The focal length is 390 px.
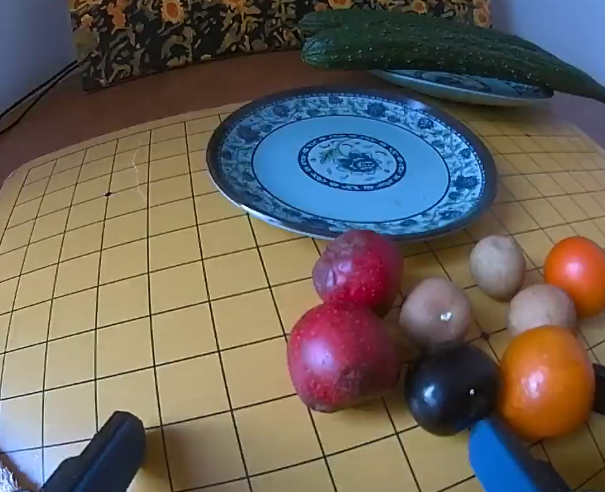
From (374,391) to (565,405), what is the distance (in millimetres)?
57

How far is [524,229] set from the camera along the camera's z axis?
0.174 meters

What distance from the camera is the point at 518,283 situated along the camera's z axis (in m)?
0.133

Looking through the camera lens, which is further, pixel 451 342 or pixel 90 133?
pixel 90 133

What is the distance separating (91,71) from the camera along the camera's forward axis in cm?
32.4

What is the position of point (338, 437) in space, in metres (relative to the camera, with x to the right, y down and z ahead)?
(0.011, 0.057, 0.106)

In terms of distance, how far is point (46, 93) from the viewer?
1.163ft

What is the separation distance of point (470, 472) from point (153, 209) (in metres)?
0.176

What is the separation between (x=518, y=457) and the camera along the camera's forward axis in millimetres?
70

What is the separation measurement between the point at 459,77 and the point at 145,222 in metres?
0.296

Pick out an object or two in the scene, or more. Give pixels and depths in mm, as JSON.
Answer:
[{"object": "yellow grid board", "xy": [131, 316], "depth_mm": 138}, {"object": "dark plum", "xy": [449, 390], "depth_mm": 92}, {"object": "empty blue-patterned plate", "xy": [350, 168], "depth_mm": 197}]

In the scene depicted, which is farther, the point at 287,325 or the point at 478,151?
the point at 478,151

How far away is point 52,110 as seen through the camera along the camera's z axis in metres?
0.317

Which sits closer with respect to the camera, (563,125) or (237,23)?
(563,125)

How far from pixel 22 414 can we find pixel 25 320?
46 millimetres

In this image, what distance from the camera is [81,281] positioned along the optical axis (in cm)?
15.1

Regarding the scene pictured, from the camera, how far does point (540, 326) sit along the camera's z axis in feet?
0.343

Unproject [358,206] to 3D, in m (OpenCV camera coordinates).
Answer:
(0.025, -0.018, 0.174)
